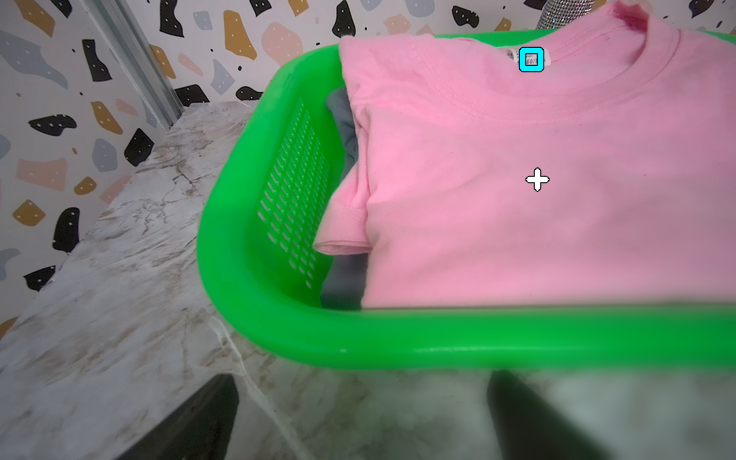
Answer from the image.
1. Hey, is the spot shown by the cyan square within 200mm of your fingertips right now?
No.
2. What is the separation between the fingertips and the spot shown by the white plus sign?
134mm.
